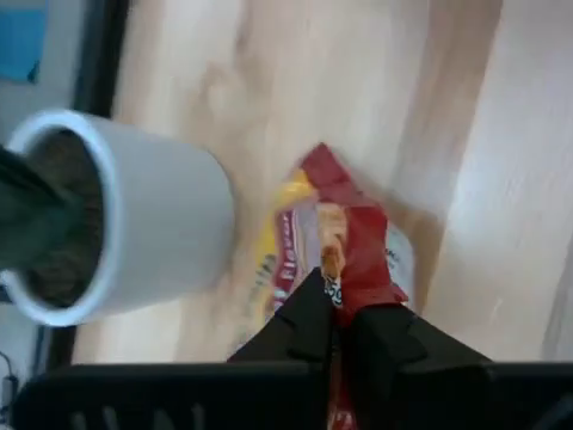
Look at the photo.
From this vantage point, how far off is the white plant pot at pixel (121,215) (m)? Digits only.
0.153
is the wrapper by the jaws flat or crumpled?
It's crumpled.
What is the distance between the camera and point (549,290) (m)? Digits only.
0.148
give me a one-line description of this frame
A black gripper is at a crumpled red and yellow packet on a light wood surface, with a white pot holding something dark green to the left.
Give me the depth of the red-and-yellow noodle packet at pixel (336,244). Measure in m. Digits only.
0.090
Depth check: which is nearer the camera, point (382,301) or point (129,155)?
point (382,301)
